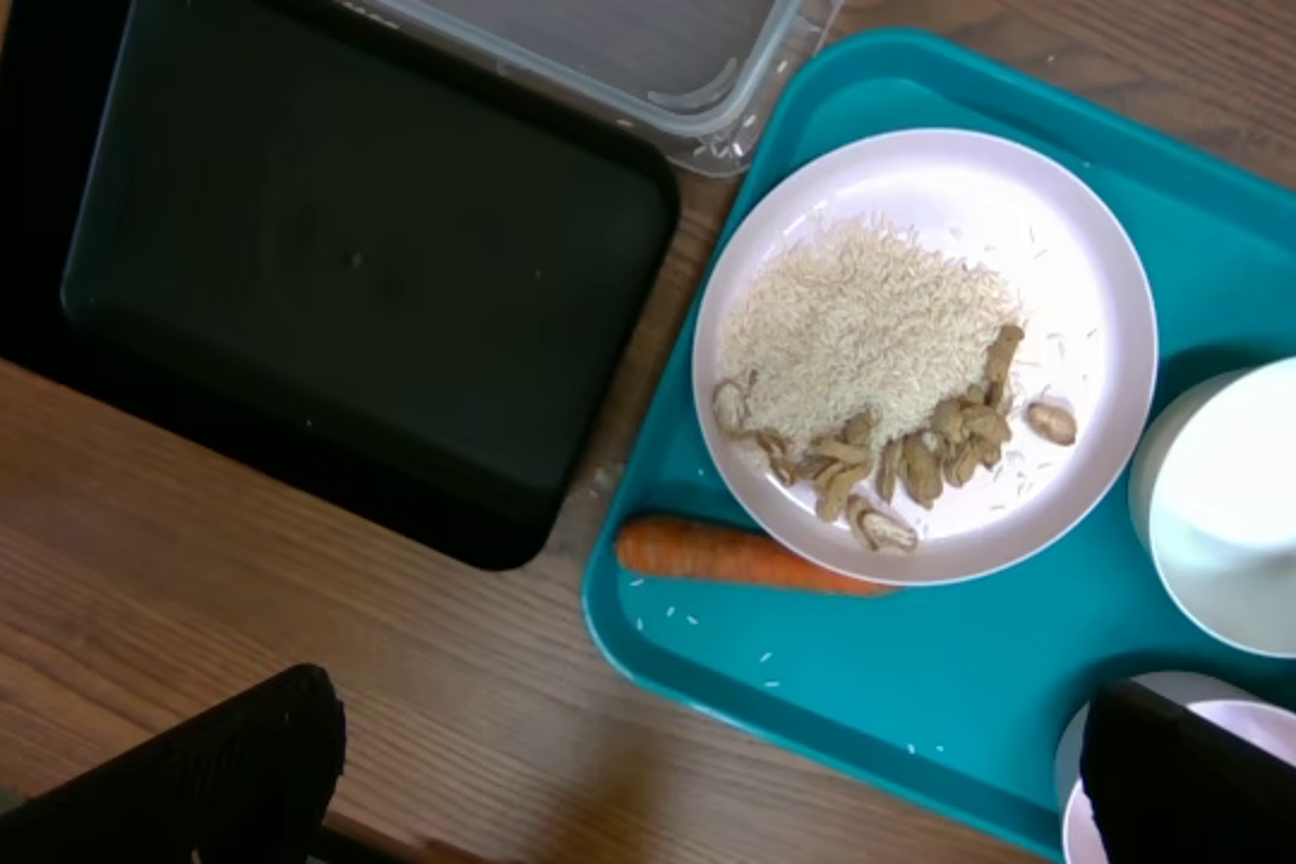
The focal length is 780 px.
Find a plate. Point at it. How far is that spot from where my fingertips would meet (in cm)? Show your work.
Where the fingertips would meet: pixel (708, 711), depth ≈ 9.5 cm
Plate: pixel (987, 200), depth ≈ 31.2 cm
Ahead = object depth - fingertip depth = 31.2 - 9.5 = 21.7 cm
Right of the fingertips ≈ 11.0 cm
Down from the fingertips ≈ -12.8 cm
Total distance = √(ahead² + right² + down²) = √(21.7² + 11.0² + (-12.8)²) = 27.5 cm
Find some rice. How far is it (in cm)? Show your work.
Pixel: (870, 315)
Edge pixels: (792, 440), (920, 248)
Apparent size = √((920 - 792)² + (440 - 248)²) = 231 px
Real size ≈ 9.6 cm
Depth = focal length · real size / apparent size = 780 · 9.6 / 231 = 32.4 cm
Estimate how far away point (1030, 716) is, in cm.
36.6
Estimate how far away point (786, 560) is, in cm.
33.9
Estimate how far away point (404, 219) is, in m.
0.339
